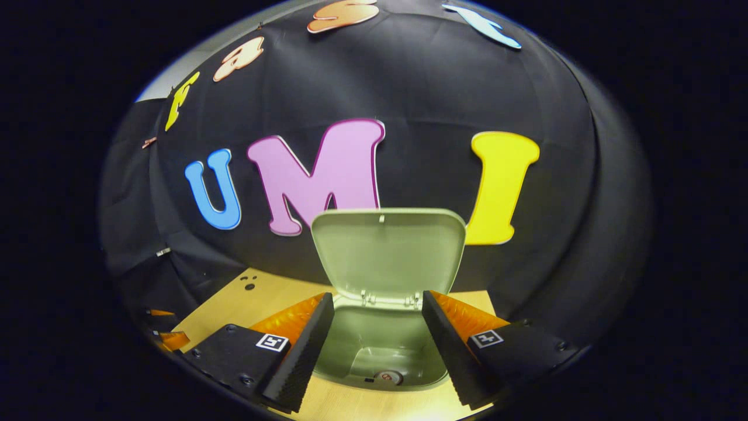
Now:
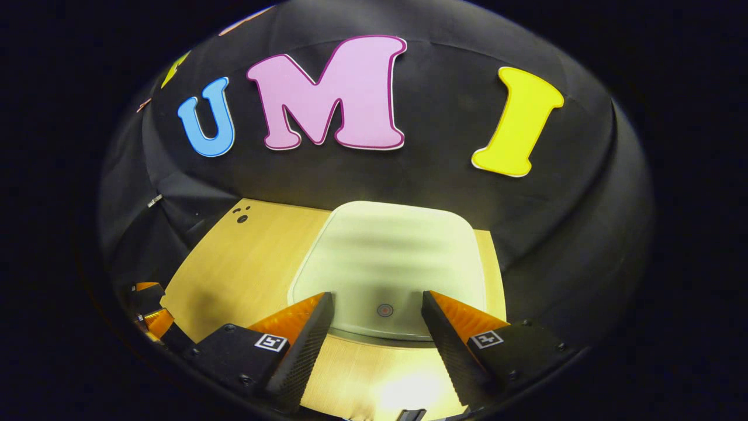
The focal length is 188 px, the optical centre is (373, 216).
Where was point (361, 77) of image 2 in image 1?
[348, 171]
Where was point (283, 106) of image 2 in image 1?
[283, 195]
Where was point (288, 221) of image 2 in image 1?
[294, 294]
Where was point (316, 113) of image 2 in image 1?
[313, 206]
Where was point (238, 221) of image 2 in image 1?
[246, 288]
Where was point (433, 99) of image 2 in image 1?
[414, 187]
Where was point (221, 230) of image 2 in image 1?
[229, 293]
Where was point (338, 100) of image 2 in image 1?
[330, 194]
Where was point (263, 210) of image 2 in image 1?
[270, 282]
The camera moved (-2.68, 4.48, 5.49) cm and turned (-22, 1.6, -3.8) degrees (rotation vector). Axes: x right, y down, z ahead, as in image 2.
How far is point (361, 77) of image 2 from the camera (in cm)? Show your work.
Match in image 1: (348, 171)
Lens distortion: too large to triangulate
Depth by eye ≈ 24.3 cm
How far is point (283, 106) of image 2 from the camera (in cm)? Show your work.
Match in image 1: (283, 195)
Lens distortion: too large to triangulate
Depth by eye ≈ 30.3 cm
